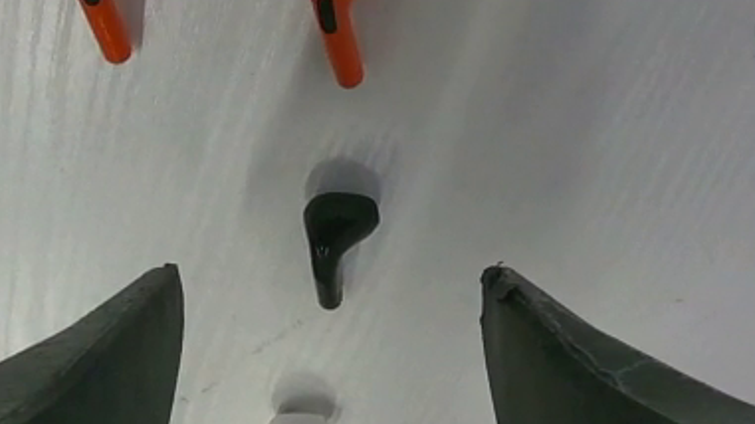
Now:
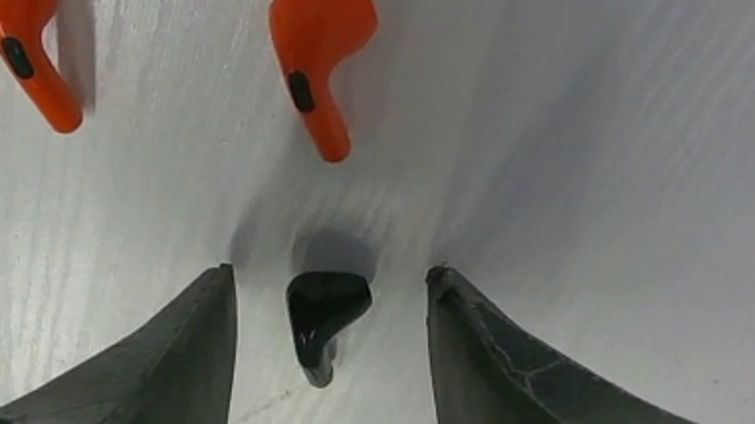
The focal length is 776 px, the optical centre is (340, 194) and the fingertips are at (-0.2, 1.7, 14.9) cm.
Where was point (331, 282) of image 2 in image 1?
[344, 201]
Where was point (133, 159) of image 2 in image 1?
[172, 91]
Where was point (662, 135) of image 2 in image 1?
[627, 64]
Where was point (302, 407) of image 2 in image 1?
[312, 335]
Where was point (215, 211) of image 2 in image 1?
[240, 140]
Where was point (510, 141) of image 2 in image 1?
[500, 70]
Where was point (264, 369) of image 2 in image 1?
[277, 300]
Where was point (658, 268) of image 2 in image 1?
[626, 188]
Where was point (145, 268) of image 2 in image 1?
[176, 197]
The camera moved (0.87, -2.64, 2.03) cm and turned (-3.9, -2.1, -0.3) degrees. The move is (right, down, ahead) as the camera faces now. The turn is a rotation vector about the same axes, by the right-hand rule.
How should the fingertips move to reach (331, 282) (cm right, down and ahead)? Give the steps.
In image 1: (344, 201)
Lens distortion: small
Without the rotation = (344, 201) rotated by (3.9, 2.1, 0.3) degrees = (373, 148)
Parallax in y = 148 - 282 = -134 px
Pixels from centre = 148 - 194 = -46 px
Depth = (focal length × move down - pixels from centre × move ahead) / parallax = (776 × (-2.64) - (-46) × 2.03) / (-134) = (-2048.64 - (-93.38)) / (-134) = -1955.26 / (-134) = 14.6 cm
Right of the camera = (x - centre x) × depth / focal length = (331 - 340) × 14.6 / 776 = -0.2 cm
Down from the camera = (y - centre y) × depth / focal length = (282 - 194) × 14.6 / 776 = 1.7 cm
From the fingertips = (right, down, depth) - fingertips = (-0.2, 1.7, 14.6) - (-0.2, 1.7, 14.9) = (0.0, 0.0, -0.3) cm
Between the fingers? yes
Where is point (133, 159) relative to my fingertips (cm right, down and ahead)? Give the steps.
In image 1: (172, 91)
Lens distortion: small
Without the rotation = (172, 91) rotated by (3.9, 2.1, 0.3) degrees = (200, 37)
Parallax in y = 37 - 159 = -122 px
Pixels from centre = 37 - 194 = -157 px
Depth = (focal length × move down - pixels from centre × move ahead) / parallax = (776 × (-2.64) - (-157) × 2.03) / (-122) = (-2048.64 - (-318.71)) / (-122) = -1729.93 / (-122) = 14.2 cm
Right of the camera = (x - centre x) × depth / focal length = (133 - 340) × 14.2 / 776 = -3.8 cm
Down from the camera = (y - centre y) × depth / focal length = (159 - 194) × 14.2 / 776 = -0.6 cm
From the fingertips = (right, down, depth) - fingertips = (-3.8, -0.6, 14.2) - (-0.2, 1.7, 14.9) = (-3.6, -2.3, -0.7) cm
Between the fingers? no
